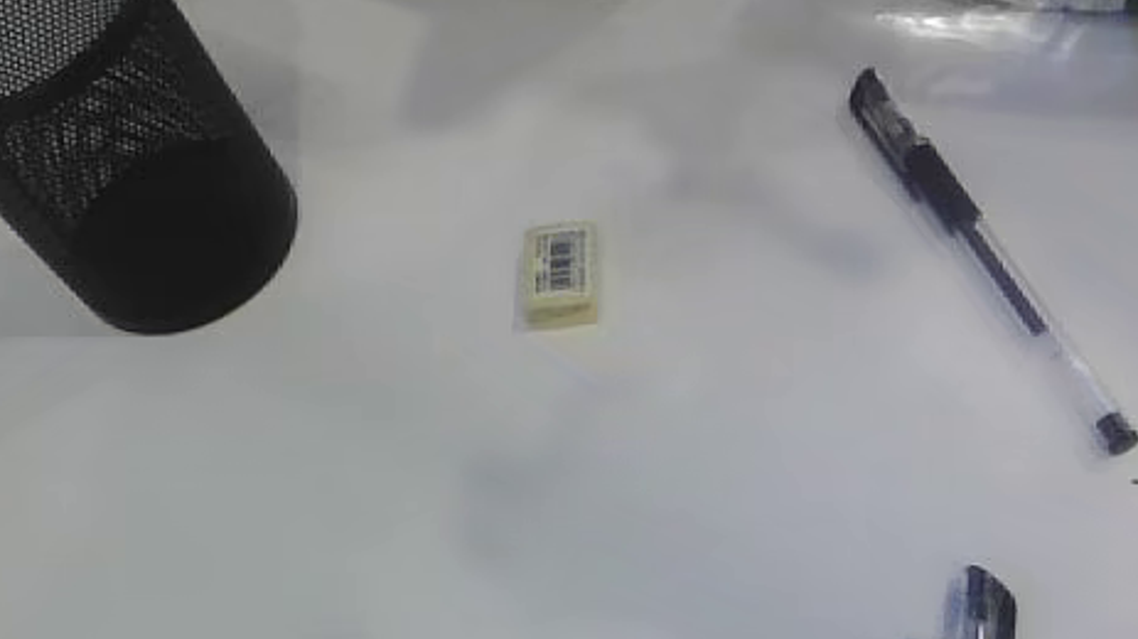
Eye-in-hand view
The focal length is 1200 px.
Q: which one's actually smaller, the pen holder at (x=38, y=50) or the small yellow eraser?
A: The small yellow eraser
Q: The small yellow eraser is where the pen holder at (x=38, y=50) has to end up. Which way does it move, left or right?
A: Right
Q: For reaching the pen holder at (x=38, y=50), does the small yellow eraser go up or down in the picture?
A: Up
